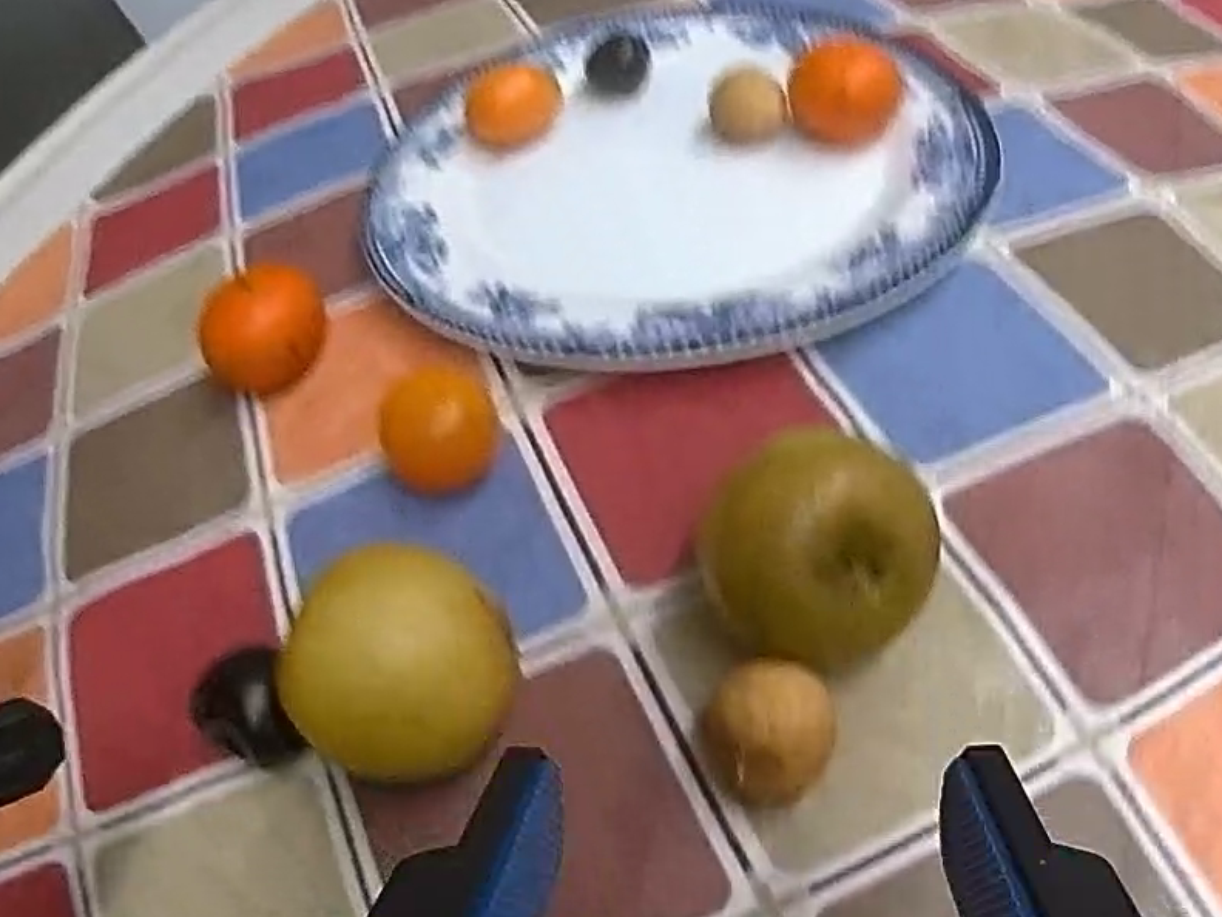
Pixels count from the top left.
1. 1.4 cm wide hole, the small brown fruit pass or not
no
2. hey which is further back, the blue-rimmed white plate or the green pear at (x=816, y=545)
The blue-rimmed white plate is the more distant one.
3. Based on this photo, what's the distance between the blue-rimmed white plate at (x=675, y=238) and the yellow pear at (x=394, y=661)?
About 17.3 cm.
